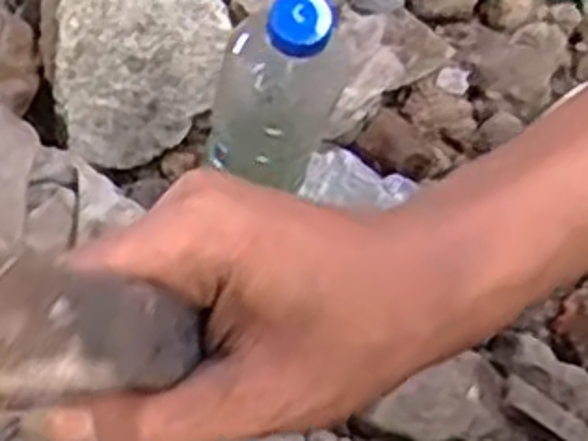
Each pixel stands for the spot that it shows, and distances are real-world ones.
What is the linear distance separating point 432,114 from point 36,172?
29.1cm

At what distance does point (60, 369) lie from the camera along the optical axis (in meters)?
0.24

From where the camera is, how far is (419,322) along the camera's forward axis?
318 mm

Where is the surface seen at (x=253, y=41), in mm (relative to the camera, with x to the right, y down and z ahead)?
(-20, -88, 540)

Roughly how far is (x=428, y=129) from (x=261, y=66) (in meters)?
0.25

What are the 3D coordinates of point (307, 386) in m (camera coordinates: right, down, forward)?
(0.004, 0.046, 0.305)

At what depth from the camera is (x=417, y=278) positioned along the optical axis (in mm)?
323

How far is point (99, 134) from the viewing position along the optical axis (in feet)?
2.30

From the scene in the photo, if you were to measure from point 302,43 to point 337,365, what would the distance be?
0.25m

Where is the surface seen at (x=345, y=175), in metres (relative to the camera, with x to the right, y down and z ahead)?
(0.033, -0.029, 0.726)

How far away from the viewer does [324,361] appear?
30.4 cm

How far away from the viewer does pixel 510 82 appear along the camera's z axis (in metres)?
0.77

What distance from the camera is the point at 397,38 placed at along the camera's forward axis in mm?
769

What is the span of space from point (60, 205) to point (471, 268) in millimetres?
337

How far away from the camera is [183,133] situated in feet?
2.37

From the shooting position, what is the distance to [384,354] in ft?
1.02
